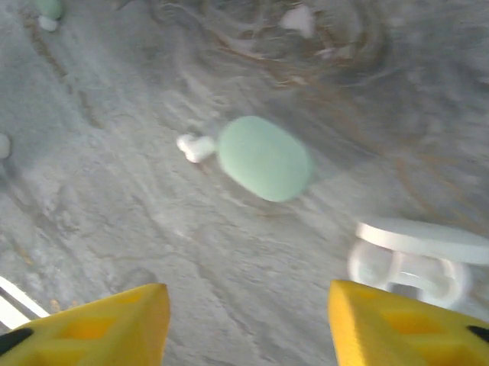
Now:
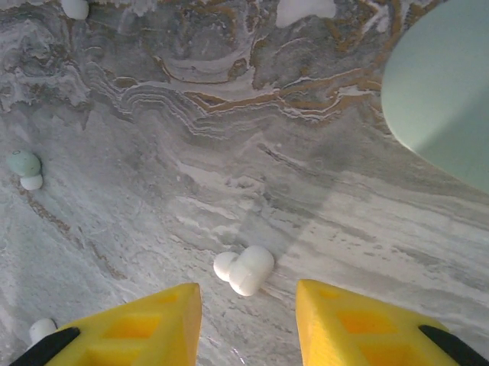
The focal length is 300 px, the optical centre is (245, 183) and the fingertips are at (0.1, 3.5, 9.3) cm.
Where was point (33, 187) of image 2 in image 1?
[46, 28]
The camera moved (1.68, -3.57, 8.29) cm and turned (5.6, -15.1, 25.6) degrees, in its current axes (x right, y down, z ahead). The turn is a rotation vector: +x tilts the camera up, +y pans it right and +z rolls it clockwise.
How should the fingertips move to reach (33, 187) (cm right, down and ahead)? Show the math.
Same point in image 1: (46, 28)
Lens distortion: small
Without the rotation = (46, 28) rotated by (-5.6, 15.1, -25.6) degrees = (115, 149)
Parallax in x = 115 - 33 = 82 px
Pixels from centre = 115 - 245 = -130 px
Depth = (focal length * move right - pixels from centre * move ahead) / parallax = (300 * 1.68 - (-130) * 8.29) / 82 = (504 - (-1077.7)) / 82 = 1581.7 / 82 = 19.3 cm
Right of the camera ~ -13.9 cm
Down from the camera ~ 0.3 cm
Offset = (right, down, depth) - fingertips = (-13.9, 0.3, 19.3) - (0.1, 3.5, 9.3) = (-14.0, -3.2, 10.0) cm
If I closed now, would that point be between the fingertips? no
